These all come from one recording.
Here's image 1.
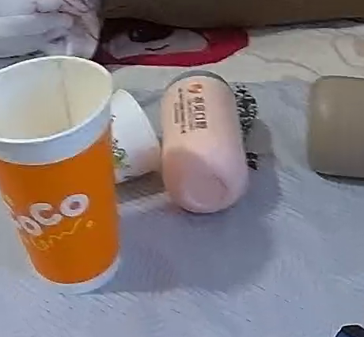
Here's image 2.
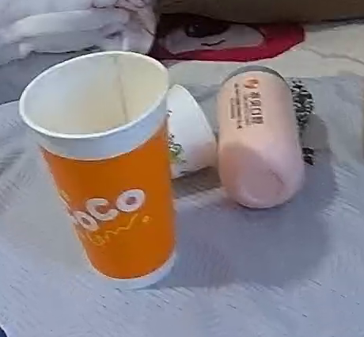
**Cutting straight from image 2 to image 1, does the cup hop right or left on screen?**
left

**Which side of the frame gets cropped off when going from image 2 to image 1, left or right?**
left

